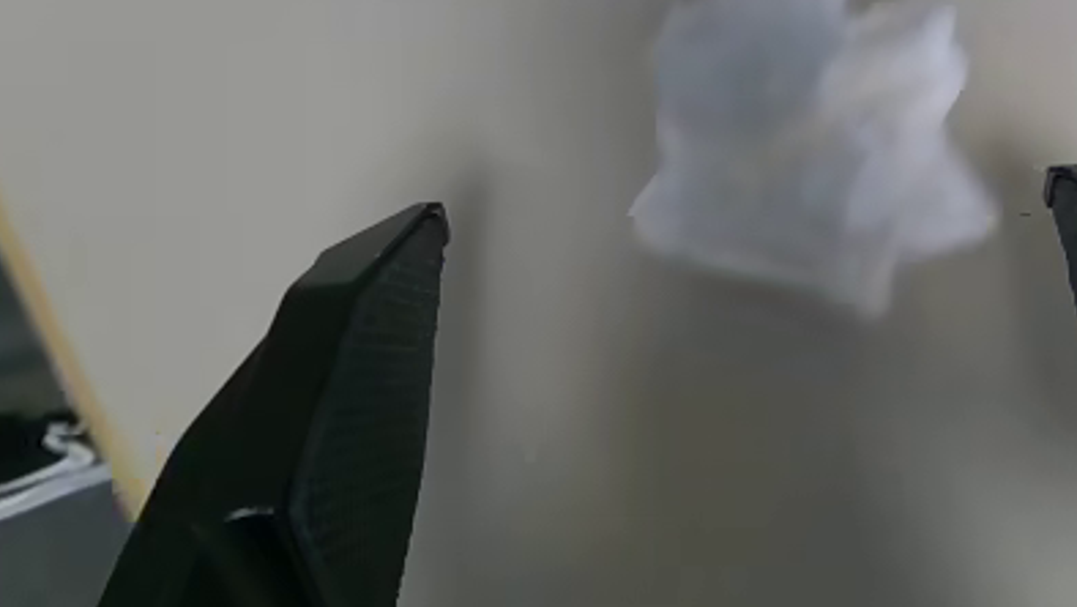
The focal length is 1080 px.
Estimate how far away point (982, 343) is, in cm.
14.4
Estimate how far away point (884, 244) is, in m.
0.151
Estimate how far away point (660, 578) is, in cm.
14.1
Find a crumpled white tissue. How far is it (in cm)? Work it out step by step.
Pixel: (807, 121)
Endpoints: (655, 66), (962, 158)
Apparent span = sqrt((962 - 655)^2 + (158 - 66)^2) = 320 px
True span ≈ 4.8 cm
Depth = focal length * true span / apparent span = 1080 * 4.8 / 320 = 16.2 cm
